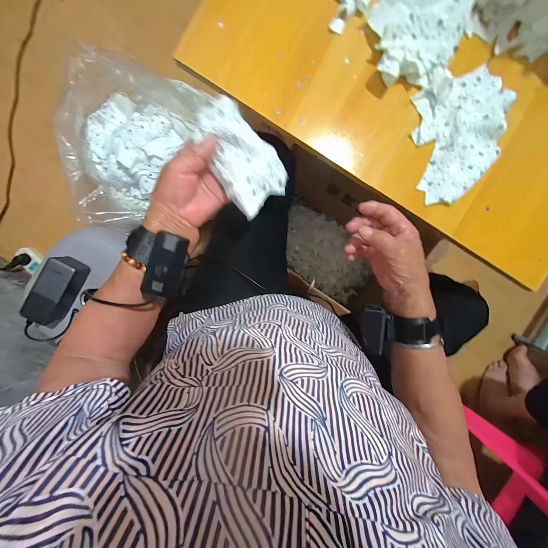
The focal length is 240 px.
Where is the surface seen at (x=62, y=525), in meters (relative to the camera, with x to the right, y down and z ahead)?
(-0.094, 0.112, 0.106)

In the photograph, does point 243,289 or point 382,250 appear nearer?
point 382,250

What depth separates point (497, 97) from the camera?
30.6 centimetres

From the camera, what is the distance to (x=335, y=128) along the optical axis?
0.314 meters

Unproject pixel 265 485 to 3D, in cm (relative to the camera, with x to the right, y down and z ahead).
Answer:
(-0.5, 11.8, 13.3)

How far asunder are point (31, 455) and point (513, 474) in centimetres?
92.7

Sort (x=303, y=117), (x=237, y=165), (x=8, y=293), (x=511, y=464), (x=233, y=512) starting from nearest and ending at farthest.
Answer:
(x=233, y=512) < (x=237, y=165) < (x=303, y=117) < (x=511, y=464) < (x=8, y=293)

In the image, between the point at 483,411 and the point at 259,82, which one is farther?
the point at 483,411

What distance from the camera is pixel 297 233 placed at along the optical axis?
737 mm

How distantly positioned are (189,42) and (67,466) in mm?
415

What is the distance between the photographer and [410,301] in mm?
306

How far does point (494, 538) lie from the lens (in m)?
0.195

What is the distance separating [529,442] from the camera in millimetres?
792

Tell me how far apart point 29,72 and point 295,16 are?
33.97 inches

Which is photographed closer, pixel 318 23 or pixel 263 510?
pixel 263 510

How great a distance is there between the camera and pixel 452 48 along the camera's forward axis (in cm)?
28.8

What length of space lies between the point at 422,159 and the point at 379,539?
38.7cm

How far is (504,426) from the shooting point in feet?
2.782

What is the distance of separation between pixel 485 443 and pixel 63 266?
1092 millimetres

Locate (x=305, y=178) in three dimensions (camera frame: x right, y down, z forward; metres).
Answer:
(0.092, -0.277, 0.689)

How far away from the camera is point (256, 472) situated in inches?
5.43

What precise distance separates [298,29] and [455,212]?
314mm

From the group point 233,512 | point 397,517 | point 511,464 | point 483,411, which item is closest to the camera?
point 233,512
